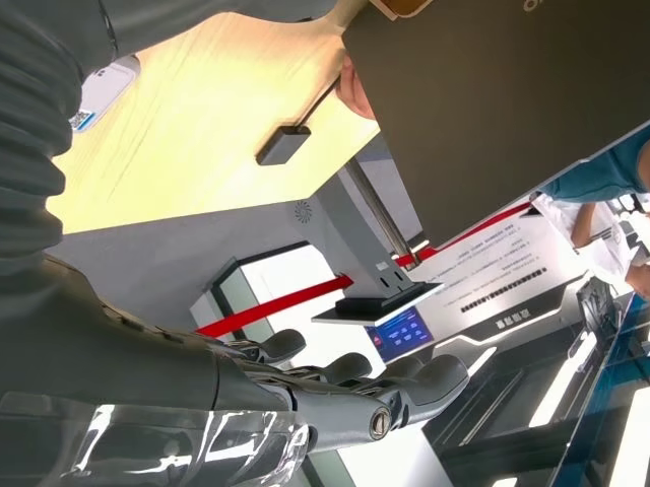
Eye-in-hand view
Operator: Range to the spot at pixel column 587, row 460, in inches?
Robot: About 115.4 in.
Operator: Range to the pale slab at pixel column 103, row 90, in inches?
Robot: About 13.7 in.
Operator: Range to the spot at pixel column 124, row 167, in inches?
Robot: About 19.7 in.
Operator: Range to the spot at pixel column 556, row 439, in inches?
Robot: About 125.9 in.
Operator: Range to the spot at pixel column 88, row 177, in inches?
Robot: About 19.1 in.
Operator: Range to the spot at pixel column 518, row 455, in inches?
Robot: About 130.7 in.
